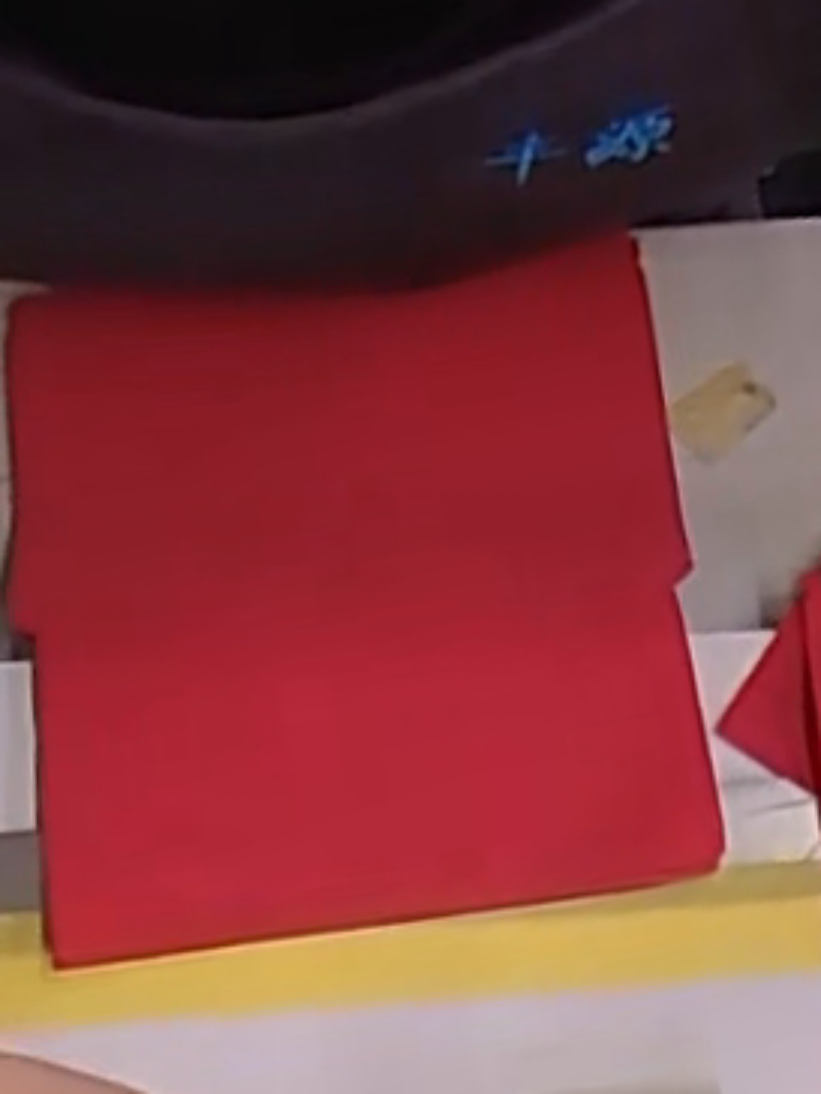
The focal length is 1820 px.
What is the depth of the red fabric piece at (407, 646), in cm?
41.8
